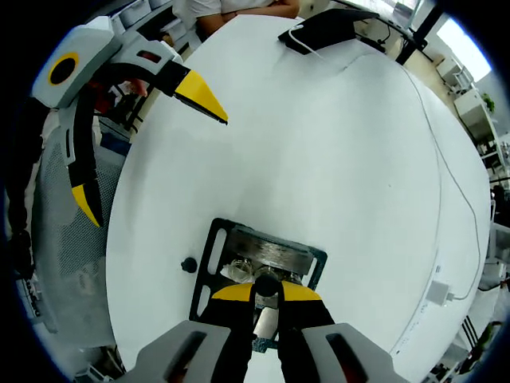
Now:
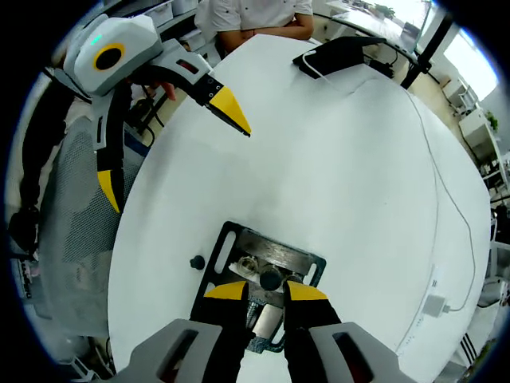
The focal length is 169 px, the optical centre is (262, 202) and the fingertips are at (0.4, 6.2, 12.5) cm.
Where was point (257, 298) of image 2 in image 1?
[256, 302]
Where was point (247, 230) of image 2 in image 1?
[237, 229]
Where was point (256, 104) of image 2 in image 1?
[239, 88]
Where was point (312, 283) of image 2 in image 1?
[313, 280]
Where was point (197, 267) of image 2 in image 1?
[189, 270]
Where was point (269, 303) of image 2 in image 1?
[268, 306]
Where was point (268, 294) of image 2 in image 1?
[266, 298]
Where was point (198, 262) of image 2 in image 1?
[190, 265]
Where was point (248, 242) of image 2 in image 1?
[239, 243]
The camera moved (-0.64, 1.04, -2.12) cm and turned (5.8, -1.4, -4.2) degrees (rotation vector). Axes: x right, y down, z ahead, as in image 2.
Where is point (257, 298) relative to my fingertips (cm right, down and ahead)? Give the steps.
Match in image 1: (256, 302)
Lens distortion: large, but it has little effect on this depth
Without the rotation = (256, 302) rotated by (-5.8, 1.4, 4.2) degrees = (251, 326)
Parallax in y = 326 - 298 = 28 px
Pixels from centre = 326 - 202 = 124 px
Depth = (focal length * move down - pixels from centre * move ahead) / parallax = (169 * 1.04 - 124 * (-2.12)) / 28 = (175.76 - (-262.88)) / 28 = 438.64 / 28 = 15.7 cm
Right of the camera ≈ -0.5 cm
Down from the camera ≈ 10.1 cm
From the fingertips = (right, down, depth) - fingertips = (-0.5, 10.1, 15.7) - (0.4, 6.2, 12.5) = (-0.9, 3.9, 3.2) cm
Is that point where the fingertips would close? no
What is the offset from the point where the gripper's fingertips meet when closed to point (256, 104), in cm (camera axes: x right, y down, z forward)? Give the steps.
Match in image 1: (239, 88)
Lens distortion: too large to triangulate
Depth by eye ≈ 24.5 cm
Right of the camera ≈ -1.0 cm
Down from the camera ≈ -16.0 cm
From the fingertips = (right, down, depth) - fingertips = (-1.0, -16.0, 24.5) - (0.4, 6.2, 12.5) = (-1.4, -22.2, 12.0) cm
Is that point where the fingertips would close? no
